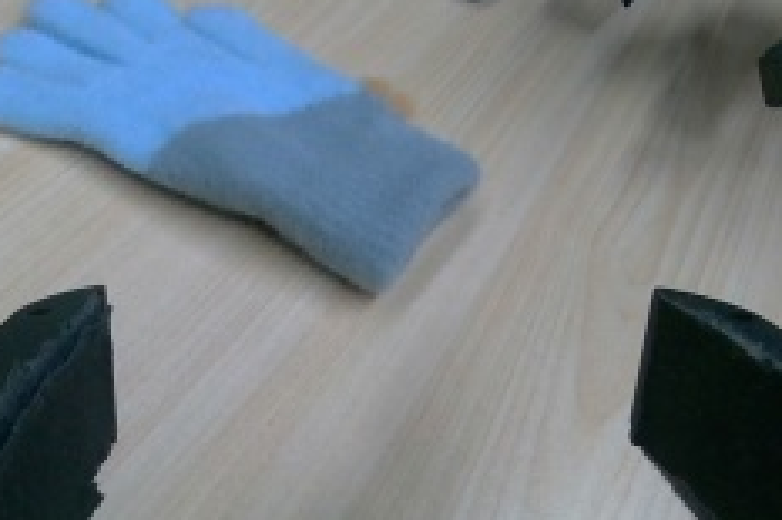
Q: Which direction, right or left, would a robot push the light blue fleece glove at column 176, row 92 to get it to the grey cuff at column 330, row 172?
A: right
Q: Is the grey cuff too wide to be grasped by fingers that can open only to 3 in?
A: no
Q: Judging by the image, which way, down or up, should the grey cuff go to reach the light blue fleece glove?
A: up
